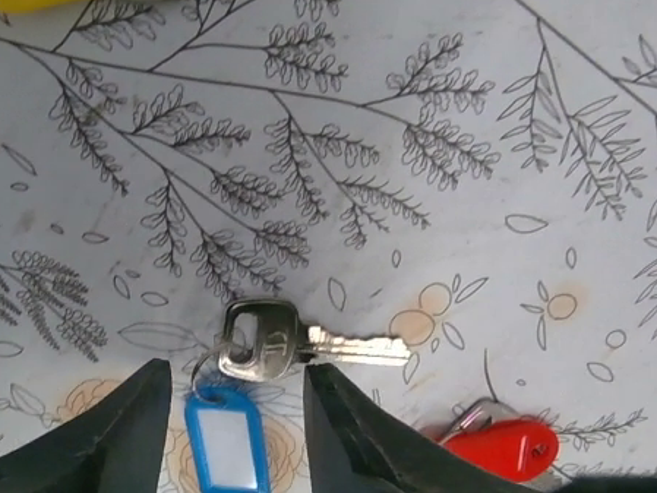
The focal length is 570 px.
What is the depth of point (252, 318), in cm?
15.0
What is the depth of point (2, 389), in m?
0.154
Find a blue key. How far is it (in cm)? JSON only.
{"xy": [223, 417], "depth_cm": 15.7}
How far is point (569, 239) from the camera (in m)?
0.147
